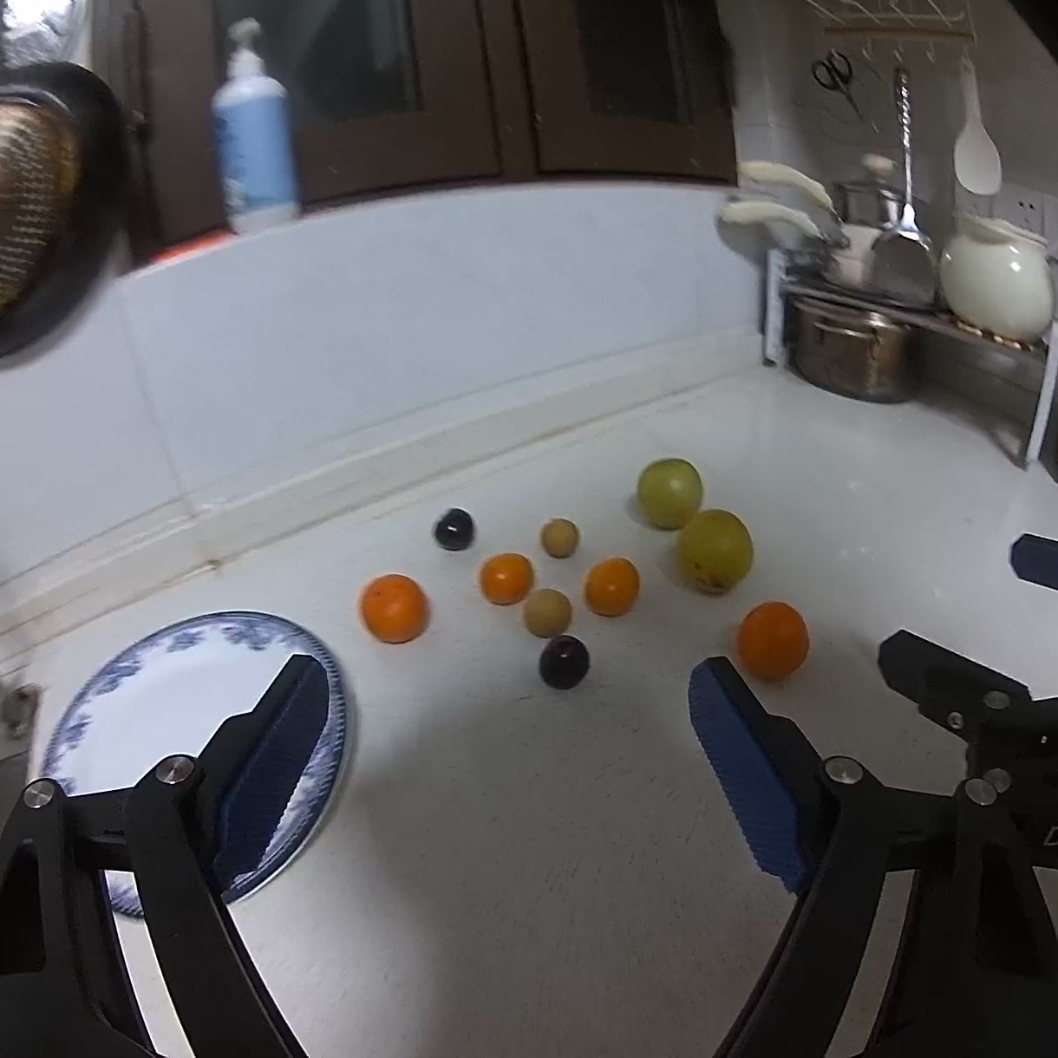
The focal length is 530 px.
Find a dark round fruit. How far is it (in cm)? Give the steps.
Location: (564, 660)
Opposite edges: (564, 635), (564, 689)
Span in the image = 689 - 635 = 54 px
Actual span ≈ 2.8 cm
Depth = focal length × actual span / span in the image = 530 × 2.8 / 54 = 27.5 cm
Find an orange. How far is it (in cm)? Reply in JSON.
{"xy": [772, 636], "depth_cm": 23.6}
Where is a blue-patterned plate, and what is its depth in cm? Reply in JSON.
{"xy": [160, 699], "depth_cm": 27.2}
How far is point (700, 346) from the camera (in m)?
0.597
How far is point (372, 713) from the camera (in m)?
0.266
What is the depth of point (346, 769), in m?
0.236
